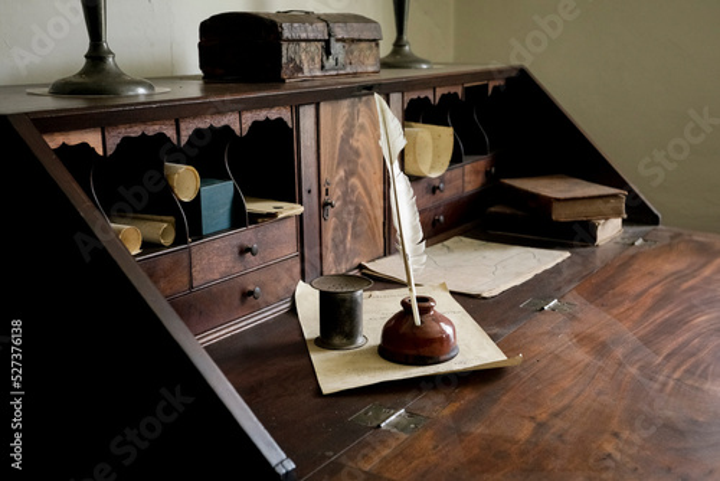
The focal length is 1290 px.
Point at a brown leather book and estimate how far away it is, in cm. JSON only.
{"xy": [549, 226], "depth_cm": 187.2}
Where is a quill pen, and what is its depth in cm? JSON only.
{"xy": [401, 198], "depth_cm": 139.2}
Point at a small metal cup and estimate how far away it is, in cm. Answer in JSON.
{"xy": [340, 310], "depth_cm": 138.7}
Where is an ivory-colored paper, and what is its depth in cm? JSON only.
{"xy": [373, 326], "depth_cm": 145.4}
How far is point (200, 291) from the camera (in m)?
1.40
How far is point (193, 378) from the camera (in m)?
1.14
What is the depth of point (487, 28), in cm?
248.8
